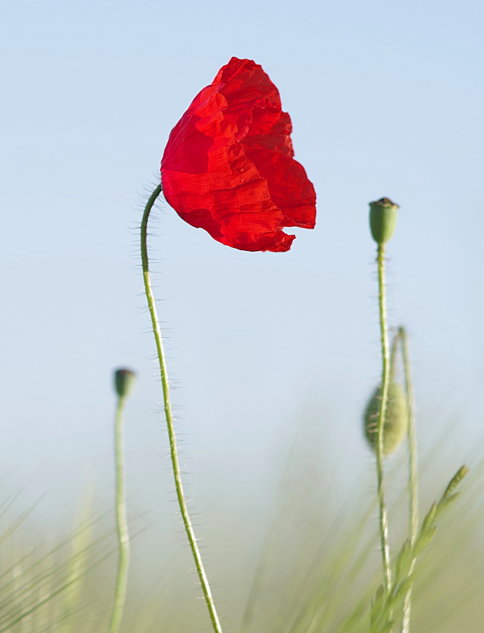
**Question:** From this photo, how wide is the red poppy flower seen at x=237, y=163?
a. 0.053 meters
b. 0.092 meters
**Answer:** a

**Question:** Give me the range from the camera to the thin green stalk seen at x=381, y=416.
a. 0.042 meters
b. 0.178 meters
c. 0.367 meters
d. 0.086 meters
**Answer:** c

